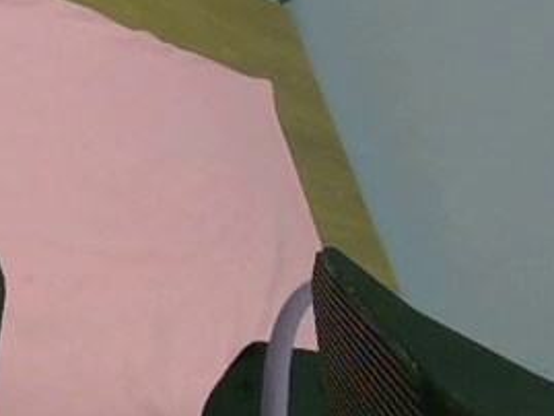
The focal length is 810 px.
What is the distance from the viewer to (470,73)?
97.2 centimetres

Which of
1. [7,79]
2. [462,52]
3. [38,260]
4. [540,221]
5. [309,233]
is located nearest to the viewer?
[38,260]

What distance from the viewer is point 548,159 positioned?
2.992 feet

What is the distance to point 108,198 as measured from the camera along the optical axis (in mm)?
603

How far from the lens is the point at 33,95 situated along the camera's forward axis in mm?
586

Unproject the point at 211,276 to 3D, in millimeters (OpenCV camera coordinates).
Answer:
(-55, 56, 664)

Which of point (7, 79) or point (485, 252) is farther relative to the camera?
point (485, 252)

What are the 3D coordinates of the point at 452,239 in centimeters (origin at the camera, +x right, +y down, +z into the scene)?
(20.0, 3.6, 96.3)

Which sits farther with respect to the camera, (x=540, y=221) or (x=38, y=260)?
(x=540, y=221)

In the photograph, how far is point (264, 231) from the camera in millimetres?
770

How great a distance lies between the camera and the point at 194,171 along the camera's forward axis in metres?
0.71

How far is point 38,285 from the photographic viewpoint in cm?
50.4

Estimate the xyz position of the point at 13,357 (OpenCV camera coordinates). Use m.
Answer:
(-0.155, 0.088, 0.465)

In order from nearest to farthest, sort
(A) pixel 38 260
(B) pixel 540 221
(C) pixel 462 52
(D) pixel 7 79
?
(A) pixel 38 260 → (D) pixel 7 79 → (B) pixel 540 221 → (C) pixel 462 52

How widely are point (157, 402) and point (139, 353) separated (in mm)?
35

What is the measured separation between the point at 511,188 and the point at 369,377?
85.8 cm

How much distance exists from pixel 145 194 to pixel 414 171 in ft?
1.48

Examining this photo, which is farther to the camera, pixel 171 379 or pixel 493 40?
pixel 493 40

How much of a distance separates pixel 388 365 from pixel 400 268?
0.91 m

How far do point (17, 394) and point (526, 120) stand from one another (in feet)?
2.20

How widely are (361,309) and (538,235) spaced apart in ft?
2.75

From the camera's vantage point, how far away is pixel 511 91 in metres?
0.94

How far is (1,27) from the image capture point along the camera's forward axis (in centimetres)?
58.8
